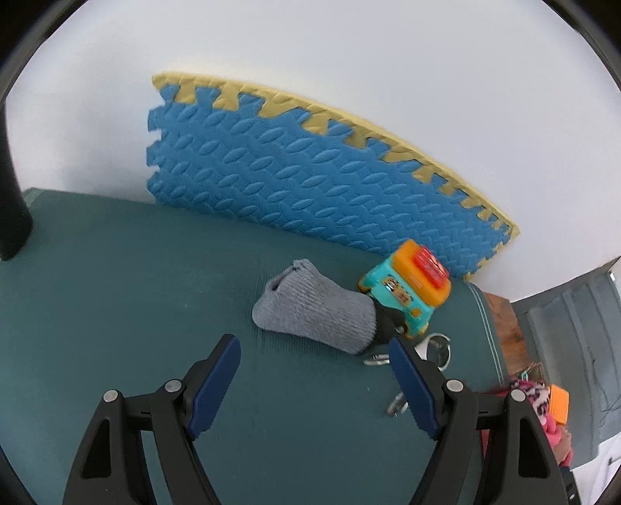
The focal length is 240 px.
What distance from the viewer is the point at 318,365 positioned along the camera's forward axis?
7.40 inches

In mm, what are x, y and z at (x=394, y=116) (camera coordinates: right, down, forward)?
(89, -170, 211)

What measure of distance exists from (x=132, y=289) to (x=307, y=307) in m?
0.15

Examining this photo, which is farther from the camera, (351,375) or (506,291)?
(506,291)

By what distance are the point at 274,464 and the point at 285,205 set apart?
270 millimetres

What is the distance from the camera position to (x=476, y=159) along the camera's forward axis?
247 millimetres

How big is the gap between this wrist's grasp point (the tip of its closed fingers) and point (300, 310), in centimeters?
3.5

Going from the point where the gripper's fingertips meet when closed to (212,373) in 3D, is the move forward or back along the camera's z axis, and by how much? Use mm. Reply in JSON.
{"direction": "back", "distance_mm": 51}

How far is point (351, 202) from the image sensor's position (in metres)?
0.29

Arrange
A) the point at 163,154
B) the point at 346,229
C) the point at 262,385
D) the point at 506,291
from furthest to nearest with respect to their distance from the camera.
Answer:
the point at 506,291 → the point at 346,229 → the point at 163,154 → the point at 262,385

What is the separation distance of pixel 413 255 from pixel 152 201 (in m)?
0.33

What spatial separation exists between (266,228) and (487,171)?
0.33 metres

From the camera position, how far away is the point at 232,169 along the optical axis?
24.3cm

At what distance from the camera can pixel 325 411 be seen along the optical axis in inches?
6.54

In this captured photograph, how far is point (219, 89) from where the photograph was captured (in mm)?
169

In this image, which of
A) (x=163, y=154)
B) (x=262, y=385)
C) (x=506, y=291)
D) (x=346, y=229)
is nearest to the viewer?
(x=262, y=385)

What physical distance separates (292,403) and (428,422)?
0.405 ft

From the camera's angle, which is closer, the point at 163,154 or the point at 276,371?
the point at 276,371

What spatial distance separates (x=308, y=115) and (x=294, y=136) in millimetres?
28

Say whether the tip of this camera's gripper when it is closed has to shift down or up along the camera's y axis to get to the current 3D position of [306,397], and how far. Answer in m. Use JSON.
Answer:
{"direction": "down", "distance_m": 0.064}

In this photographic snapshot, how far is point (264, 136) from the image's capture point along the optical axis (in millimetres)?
215

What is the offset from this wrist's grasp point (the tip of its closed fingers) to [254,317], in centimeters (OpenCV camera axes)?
(-4.5, 0.1, 4.6)

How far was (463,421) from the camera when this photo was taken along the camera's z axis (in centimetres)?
5.1

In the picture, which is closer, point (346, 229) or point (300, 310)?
point (300, 310)

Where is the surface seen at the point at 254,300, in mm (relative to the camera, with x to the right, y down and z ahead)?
(-51, 25, 199)

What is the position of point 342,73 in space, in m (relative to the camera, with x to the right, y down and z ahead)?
(0.029, -0.195, 0.175)

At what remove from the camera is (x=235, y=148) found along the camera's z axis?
0.22 metres
